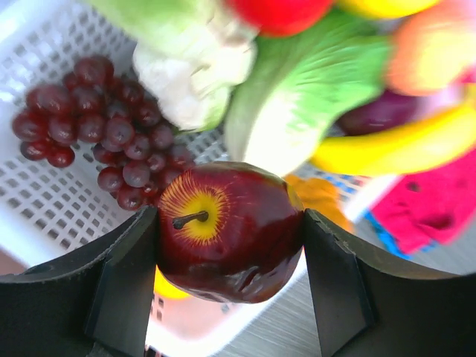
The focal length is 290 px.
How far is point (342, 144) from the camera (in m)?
0.262
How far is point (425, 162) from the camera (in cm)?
22.4
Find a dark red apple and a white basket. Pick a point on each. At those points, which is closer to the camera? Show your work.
Dark red apple: pixel (230, 241), depth ≈ 11.6 cm
White basket: pixel (55, 210), depth ≈ 21.3 cm
Comparison: 11.6 < 21.3
Closer to the camera: dark red apple
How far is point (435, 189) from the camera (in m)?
0.383
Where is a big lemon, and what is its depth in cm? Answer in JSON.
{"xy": [385, 11], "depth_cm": 19.8}
